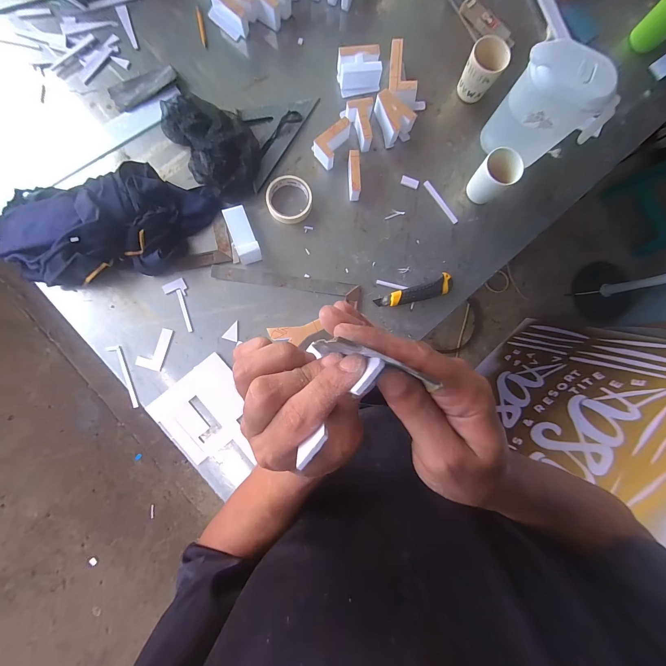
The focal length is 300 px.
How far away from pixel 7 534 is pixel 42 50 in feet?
6.105

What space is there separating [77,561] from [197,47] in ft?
6.394

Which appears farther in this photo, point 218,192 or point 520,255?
point 520,255

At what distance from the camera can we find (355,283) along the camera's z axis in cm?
62.9

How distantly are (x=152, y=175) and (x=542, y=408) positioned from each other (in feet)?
4.314

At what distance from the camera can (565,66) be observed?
0.488 metres

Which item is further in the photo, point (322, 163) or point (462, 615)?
point (322, 163)

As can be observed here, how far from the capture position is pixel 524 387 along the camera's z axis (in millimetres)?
1173

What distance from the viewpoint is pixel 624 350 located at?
101.8cm

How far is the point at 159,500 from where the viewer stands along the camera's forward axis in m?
1.331

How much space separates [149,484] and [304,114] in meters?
1.509

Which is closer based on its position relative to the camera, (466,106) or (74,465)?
(466,106)

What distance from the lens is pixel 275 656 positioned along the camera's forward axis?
0.175 m

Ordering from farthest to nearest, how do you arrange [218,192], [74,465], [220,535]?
[74,465] > [218,192] > [220,535]

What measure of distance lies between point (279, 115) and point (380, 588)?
77.7 cm

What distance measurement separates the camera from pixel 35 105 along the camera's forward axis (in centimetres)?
60.9

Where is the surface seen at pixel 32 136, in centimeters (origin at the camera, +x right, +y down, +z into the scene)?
(-59.5, -38.8, 60.2)

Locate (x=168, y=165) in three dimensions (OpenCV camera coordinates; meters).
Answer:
(-0.338, -0.343, 0.624)

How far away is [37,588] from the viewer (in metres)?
1.333

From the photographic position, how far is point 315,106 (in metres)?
0.654

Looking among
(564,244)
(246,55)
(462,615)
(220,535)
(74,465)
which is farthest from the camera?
(564,244)

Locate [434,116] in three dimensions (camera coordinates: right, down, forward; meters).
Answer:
(0.227, -0.483, 0.679)

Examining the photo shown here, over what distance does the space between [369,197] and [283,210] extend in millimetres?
184
